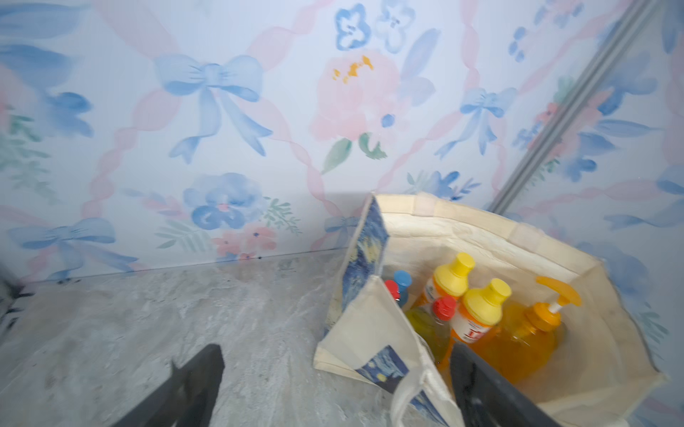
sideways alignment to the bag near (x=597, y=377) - right: 12.2 inches
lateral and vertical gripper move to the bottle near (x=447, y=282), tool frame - right: 6.8 inches, down: 6.6 inches
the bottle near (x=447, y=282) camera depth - 14.8 inches
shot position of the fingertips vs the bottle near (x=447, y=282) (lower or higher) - lower
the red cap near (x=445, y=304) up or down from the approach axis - down
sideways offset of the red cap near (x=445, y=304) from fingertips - right: 6.1 inches
